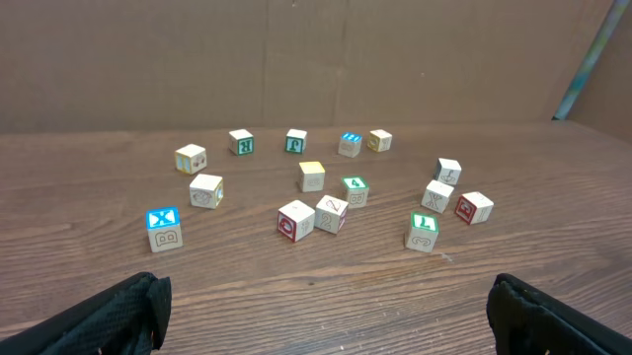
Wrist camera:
Operator: Suppose I flip the picture like a mirror. Where does the green-faced cube located at (422, 233) land relative to the whitish cube located at (204, 187): left or right?
Robot: left
Operator: If I'm facing the camera, should I look to my left or right of the whitish cube located at (204, 187) to find the green-faced cube located at (422, 233)?
Robot: left
